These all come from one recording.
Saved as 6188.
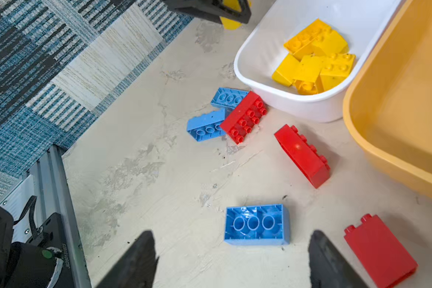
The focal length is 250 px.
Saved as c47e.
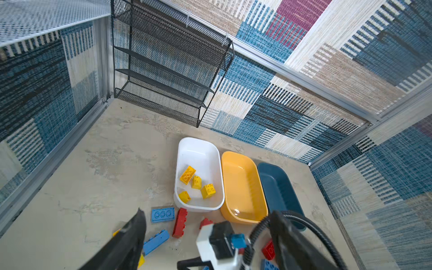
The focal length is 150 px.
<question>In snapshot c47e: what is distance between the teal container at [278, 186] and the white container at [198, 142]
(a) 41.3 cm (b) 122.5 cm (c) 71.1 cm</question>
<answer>(a) 41.3 cm</answer>
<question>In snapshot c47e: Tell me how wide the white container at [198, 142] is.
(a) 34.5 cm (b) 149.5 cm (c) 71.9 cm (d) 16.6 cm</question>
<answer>(d) 16.6 cm</answer>
